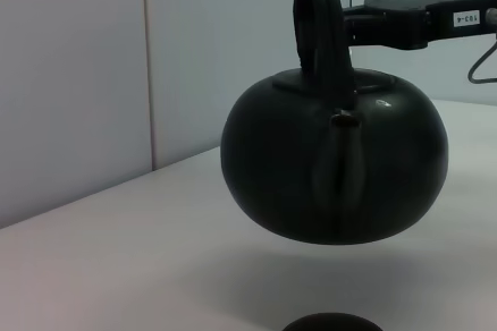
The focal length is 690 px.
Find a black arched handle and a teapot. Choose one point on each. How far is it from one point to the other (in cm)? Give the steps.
Black arched handle: at (320, 37), depth ~ 33.1 cm
Teapot: at (336, 146), depth ~ 32.3 cm
Difference across the image ~ 5.2 cm
Depth difference = 33.1 - 32.3 = 0.8 cm
Straight-line distance = sqrt(difference across the image**2 + depth difference**2) = sqrt(5.2**2 + 0.8**2) = 5.3 cm
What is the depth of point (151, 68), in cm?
65.1
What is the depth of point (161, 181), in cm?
63.2
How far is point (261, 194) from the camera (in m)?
0.34
